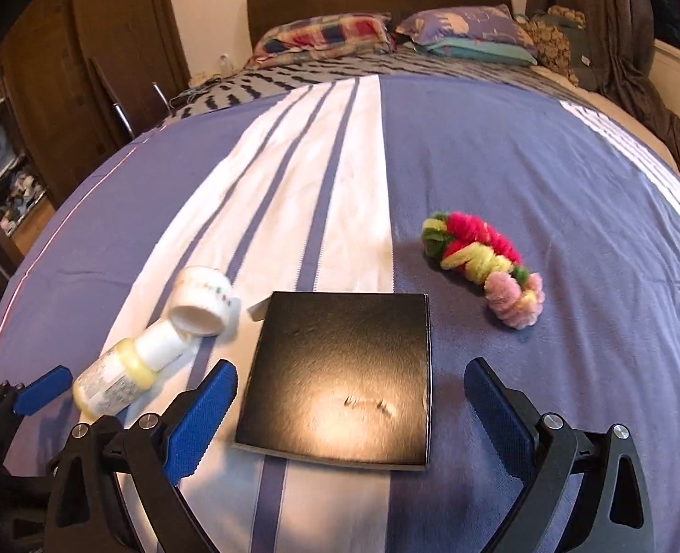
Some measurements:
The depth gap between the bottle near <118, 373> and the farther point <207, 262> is 75 millimeters.
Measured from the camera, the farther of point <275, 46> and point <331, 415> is point <275, 46>.
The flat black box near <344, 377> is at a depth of 100 millimeters.
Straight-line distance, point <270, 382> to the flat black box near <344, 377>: 29 millimeters.
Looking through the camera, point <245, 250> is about 188 millimeters away.
